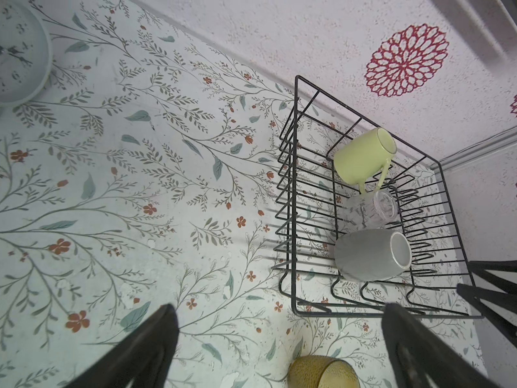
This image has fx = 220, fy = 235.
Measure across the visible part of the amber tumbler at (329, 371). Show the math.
True size ≈ 8.8 cm
Opposite edges: (288, 371), (354, 371)
Size in pixels = 354 - 288 = 66 px
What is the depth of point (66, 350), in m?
0.21
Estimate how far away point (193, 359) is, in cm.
25.6
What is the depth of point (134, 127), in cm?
30.6
